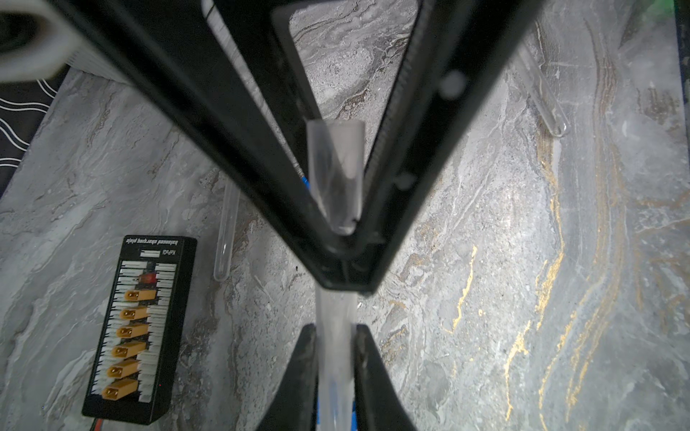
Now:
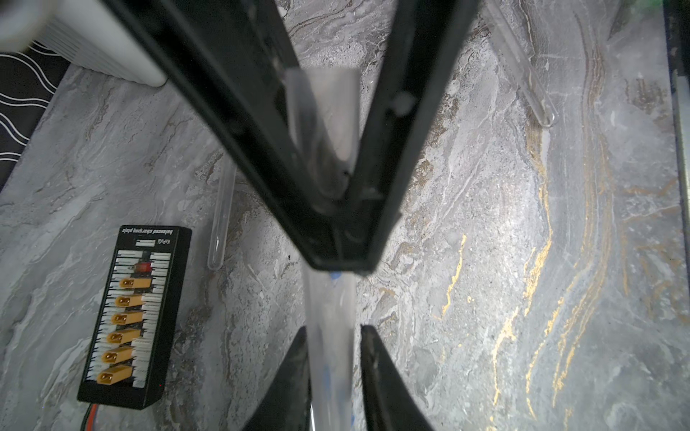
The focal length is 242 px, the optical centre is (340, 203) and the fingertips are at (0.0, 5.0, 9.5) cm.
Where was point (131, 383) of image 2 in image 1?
[137, 397]
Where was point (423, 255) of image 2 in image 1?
[433, 267]
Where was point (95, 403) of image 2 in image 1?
[100, 418]
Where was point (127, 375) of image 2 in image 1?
[133, 389]
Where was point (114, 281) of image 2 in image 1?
[118, 292]
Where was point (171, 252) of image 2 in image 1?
[176, 263]
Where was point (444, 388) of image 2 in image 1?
[456, 403]
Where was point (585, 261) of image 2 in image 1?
[598, 274]
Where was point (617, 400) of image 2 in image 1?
[632, 416]
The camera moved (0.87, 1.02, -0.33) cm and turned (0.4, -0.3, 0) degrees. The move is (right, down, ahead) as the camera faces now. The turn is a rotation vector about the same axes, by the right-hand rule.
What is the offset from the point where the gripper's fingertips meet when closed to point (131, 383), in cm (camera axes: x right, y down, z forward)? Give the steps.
Match in image 1: (137, 397)
Lens distortion: small
Corrected for the turn = (137, 397) rotated by (-0.4, 0.3, 0) degrees = (138, 399)
Disparity in y = 399 - 383 = 16 px
Pixels from centre = 399 - 203 = 196 px
Depth = (focal length · move down - pixels from centre · move ahead) / disparity = (242 · 1.02 - 196 · (-0.33)) / 16 = (246.84 - (-64.68)) / 16 = 311.52 / 16 = 19.5 cm
Right of the camera ≈ -16.9 cm
Down from the camera ≈ 13.6 cm
Offset = (right, down, depth) - fingertips = (-16.9, 13.6, 19.5) - (0.0, 5.0, 9.5) = (-16.9, 8.6, 10.0) cm
Between the fingers? no
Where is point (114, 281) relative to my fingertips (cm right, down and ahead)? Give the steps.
Match in image 1: (118, 292)
Lens distortion: small
Corrected for the turn = (118, 292) rotated by (-0.4, 0.3, 0) degrees = (120, 293)
Disparity in y = 293 - 281 = 12 px
Pixels from centre = 293 - 203 = 90 px
Depth = (focal length · move down - pixels from centre · move ahead) / disparity = (242 · 1.02 - 90 · (-0.33)) / 12 = (246.84 - (-29.7)) / 12 = 276.54 / 12 = 23.0 cm
Right of the camera ≈ -21.6 cm
Down from the camera ≈ 7.0 cm
Offset = (right, down, depth) - fingertips = (-21.6, 7.0, 23.0) - (0.0, 5.0, 9.5) = (-21.6, 2.0, 13.5) cm
Between the fingers? no
